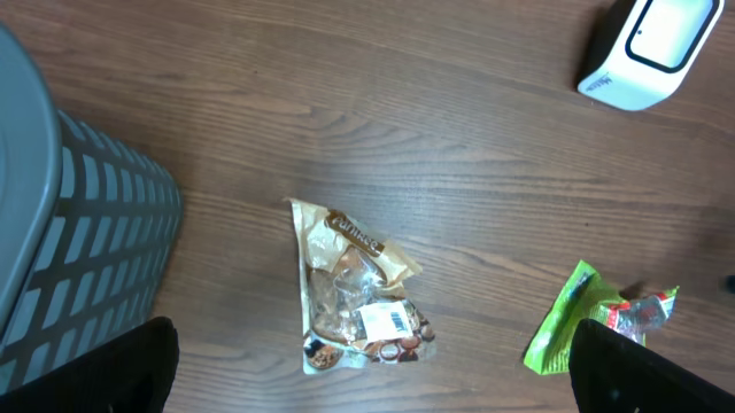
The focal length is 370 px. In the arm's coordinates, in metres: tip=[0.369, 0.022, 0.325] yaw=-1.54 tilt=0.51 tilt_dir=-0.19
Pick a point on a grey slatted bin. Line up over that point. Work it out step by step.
Grey slatted bin: pixel (90, 199)
Where the gripper would land: (333, 249)
Offset right in the image ≈ -0.144 m
Offset up in the image ≈ 0.042 m
Image right, in the arm's axes = (cos(yaw), sin(yaw)) = (cos(-1.54), sin(-1.54)) = (0.031, -1.000)
Image up, in the arm's axes = (-sin(yaw), cos(yaw)) = (1.000, 0.031)
Move = offset right × image right + offset up × image up = -0.144 × (0.031, -1.000) + 0.042 × (1.000, 0.031) = (0.038, 0.145) m
Target = tip + move = (0.369, 0.022) + (0.038, 0.145) = (0.407, 0.167) m
Length of the move = √(0.038² + 0.145²) = 0.150 m
Already lined up (within 0.02 m)? 0.150 ≥ 0.02, so no
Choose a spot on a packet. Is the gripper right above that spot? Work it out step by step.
Packet: pixel (365, 327)
Where the gripper would land: (333, 249)
Offset right in the image ≈ 0.034 m
Offset up in the image ≈ -0.080 m
Image right, in the arm's axes = (cos(yaw), sin(yaw)) = (cos(-1.54), sin(-1.54)) = (0.031, -1.000)
Image up, in the arm's axes = (-sin(yaw), cos(yaw)) = (1.000, 0.031)
Move = offset right × image right + offset up × image up = 0.034 × (0.031, -1.000) + (-0.080) × (1.000, 0.031) = (-0.079, -0.036) m
Target = tip + move = (0.369, 0.022) + (-0.079, -0.036) = (0.290, -0.014) m
Length of the move = √((-0.079)² + (-0.036)²) = 0.087 m
Lined up (within 0.02 m)? 0.087 ≥ 0.02, so no
